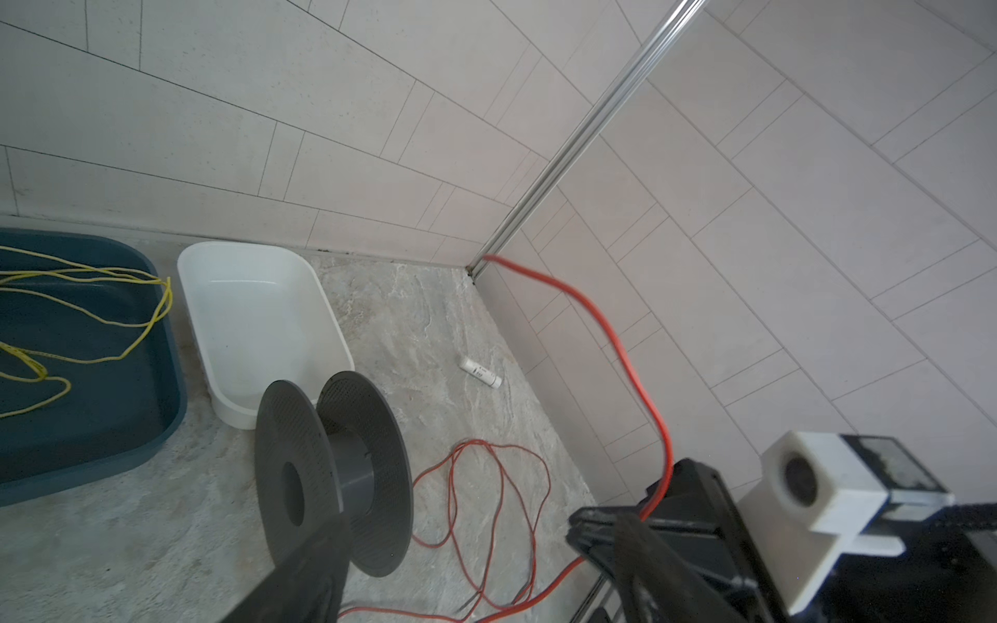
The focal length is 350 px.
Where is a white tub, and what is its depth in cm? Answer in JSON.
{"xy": [268, 334], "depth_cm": 50.2}
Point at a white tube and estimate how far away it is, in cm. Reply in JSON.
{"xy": [469, 366], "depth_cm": 71.0}
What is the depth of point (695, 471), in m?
0.221
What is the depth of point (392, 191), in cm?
66.8
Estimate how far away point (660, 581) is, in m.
0.071
